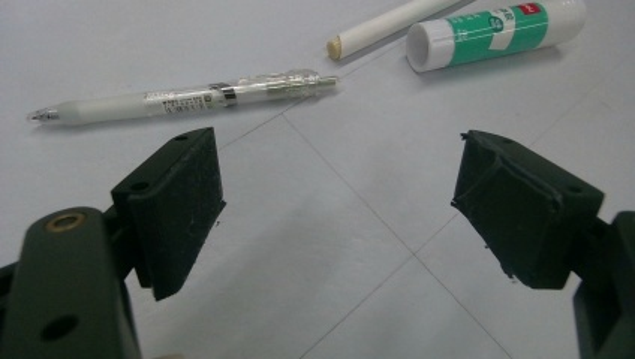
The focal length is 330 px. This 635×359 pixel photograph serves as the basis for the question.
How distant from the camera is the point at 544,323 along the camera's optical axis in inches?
4.81

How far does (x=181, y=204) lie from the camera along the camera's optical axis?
81 millimetres

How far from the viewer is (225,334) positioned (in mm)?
116

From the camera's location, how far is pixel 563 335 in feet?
0.39

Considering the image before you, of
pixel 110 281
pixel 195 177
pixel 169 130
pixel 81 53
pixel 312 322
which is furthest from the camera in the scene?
pixel 81 53

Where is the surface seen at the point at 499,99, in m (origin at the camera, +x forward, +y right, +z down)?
(0.175, 0.099, -0.044)

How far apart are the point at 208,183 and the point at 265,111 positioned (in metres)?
0.08

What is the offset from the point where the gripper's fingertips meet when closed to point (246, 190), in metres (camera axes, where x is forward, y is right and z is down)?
(0.036, -0.036, 0.009)

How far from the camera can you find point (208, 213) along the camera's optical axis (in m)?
0.10

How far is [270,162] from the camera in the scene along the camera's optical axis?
151mm

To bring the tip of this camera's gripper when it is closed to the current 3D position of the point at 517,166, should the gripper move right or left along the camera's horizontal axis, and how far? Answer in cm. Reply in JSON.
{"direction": "right", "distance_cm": 4.3}

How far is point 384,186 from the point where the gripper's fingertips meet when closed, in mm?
48

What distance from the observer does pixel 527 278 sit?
7.4cm

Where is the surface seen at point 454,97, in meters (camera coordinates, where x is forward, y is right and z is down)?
(0.175, 0.074, -0.044)

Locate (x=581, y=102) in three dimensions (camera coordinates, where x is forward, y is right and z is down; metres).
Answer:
(0.177, 0.145, -0.043)

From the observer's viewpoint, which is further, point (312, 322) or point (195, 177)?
point (312, 322)

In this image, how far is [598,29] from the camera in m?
0.21

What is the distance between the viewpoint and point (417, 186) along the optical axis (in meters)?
0.15

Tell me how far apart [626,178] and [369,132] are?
125 mm

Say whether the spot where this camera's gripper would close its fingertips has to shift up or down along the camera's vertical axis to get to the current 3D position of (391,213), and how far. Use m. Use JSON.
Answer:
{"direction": "down", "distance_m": 0.019}

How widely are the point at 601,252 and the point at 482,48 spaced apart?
14.0cm

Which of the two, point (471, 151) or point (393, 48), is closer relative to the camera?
point (471, 151)

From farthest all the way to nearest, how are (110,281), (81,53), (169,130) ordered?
(81,53), (169,130), (110,281)

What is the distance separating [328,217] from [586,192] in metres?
0.09

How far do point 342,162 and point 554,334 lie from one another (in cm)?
10.7

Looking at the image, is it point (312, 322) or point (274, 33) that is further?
point (274, 33)

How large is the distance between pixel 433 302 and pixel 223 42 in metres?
0.17
